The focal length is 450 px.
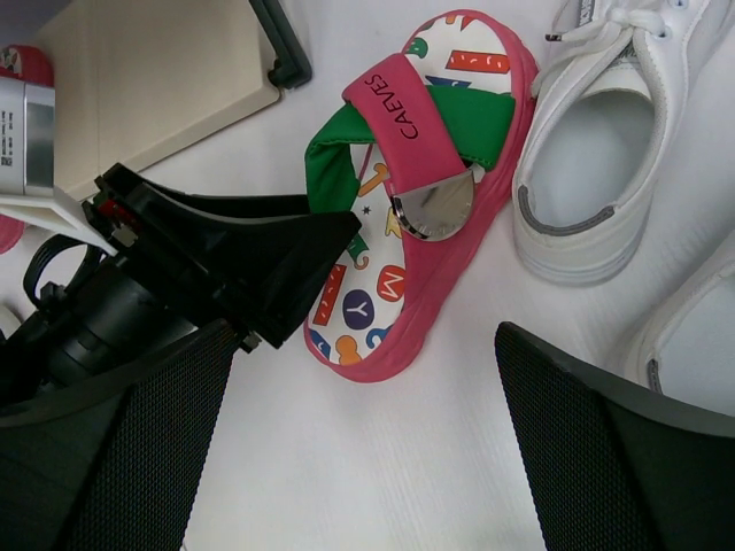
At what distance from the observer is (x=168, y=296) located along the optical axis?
0.661 ft

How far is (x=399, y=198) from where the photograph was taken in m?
0.233

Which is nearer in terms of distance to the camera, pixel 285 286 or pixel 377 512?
pixel 285 286

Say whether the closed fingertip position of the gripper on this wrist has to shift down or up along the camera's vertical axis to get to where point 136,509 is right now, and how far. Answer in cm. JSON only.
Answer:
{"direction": "down", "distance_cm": 2.9}

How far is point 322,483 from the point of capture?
0.335m

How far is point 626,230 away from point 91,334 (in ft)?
0.823

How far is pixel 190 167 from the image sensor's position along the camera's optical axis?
44.1 centimetres

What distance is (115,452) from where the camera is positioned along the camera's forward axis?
8.1cm

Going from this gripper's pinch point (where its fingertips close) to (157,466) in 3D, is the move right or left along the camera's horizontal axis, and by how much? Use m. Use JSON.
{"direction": "left", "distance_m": 0.043}

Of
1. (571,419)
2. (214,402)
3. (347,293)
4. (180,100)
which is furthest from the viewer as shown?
(180,100)

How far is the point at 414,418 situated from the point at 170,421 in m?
0.227

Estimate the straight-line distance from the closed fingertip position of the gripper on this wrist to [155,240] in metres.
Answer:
0.105

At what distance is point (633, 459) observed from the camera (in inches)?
2.81

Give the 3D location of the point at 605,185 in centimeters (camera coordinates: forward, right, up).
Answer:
(26.4, 14.0, 5.3)

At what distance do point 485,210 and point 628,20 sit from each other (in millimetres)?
118

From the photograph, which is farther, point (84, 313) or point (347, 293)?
point (347, 293)

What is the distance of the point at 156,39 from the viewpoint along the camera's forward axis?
448 mm

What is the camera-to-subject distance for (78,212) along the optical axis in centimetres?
18.8

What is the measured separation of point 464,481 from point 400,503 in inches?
1.97

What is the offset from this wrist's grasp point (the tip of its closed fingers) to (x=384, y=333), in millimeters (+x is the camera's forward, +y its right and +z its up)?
(135, 12, -19)

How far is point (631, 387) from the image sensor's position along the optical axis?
90 millimetres

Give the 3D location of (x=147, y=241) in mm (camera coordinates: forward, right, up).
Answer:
(192, -95, 14)

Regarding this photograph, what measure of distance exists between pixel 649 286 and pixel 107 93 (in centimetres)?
53.5

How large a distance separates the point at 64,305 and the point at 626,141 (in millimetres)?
310

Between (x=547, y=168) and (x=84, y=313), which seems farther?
(x=547, y=168)

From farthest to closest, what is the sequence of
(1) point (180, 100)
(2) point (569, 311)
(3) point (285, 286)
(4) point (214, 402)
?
(1) point (180, 100) → (2) point (569, 311) → (3) point (285, 286) → (4) point (214, 402)

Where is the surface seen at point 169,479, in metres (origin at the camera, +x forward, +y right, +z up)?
(0.103, -0.046, -0.047)
